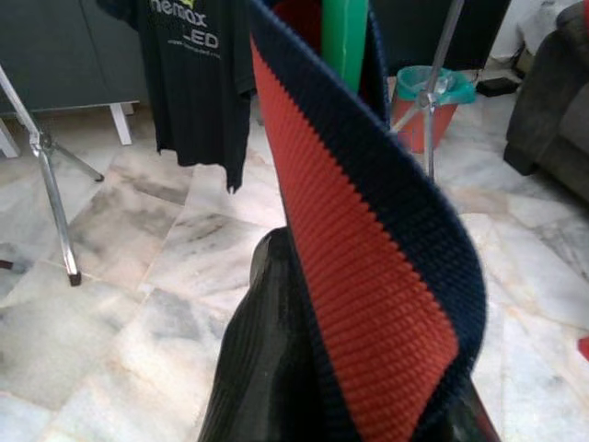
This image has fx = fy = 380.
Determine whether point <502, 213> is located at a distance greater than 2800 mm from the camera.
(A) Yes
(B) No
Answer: B
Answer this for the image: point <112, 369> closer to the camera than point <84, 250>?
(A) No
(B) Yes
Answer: B
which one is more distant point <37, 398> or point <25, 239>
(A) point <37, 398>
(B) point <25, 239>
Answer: B
